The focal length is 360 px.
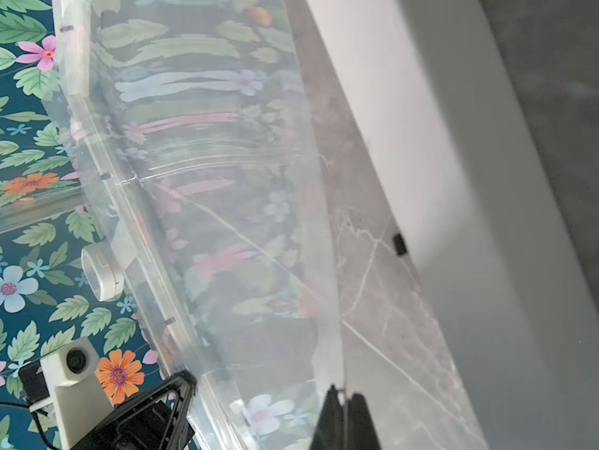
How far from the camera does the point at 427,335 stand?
0.111m

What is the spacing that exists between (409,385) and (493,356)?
7.3 cm

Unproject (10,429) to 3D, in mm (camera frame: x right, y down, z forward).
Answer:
(-545, 364, 780)

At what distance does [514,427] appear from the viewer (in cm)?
6.4

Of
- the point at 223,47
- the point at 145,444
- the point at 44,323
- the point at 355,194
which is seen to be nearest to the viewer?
the point at 355,194

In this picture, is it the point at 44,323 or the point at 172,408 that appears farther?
the point at 44,323

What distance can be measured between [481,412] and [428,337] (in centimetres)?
4.2

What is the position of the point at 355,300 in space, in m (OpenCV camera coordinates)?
(0.022, 0.027, 0.136)

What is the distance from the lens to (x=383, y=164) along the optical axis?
0.067m

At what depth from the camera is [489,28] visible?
6.5 cm

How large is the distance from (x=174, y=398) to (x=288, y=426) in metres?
0.133

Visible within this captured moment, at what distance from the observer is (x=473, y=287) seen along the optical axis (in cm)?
6.1

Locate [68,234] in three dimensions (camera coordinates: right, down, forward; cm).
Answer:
(-51.9, 1.7, 89.3)

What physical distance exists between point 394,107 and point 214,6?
114 millimetres

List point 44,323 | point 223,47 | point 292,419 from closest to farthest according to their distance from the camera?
point 223,47, point 292,419, point 44,323

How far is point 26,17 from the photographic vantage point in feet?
1.356

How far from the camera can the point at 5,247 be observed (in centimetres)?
84.2

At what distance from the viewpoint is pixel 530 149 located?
2.55 inches

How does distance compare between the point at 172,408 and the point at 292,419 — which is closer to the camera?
the point at 292,419

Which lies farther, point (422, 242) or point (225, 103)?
point (225, 103)

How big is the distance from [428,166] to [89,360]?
0.380 metres

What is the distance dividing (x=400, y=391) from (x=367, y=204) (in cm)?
7.0

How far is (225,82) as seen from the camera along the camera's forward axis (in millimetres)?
157
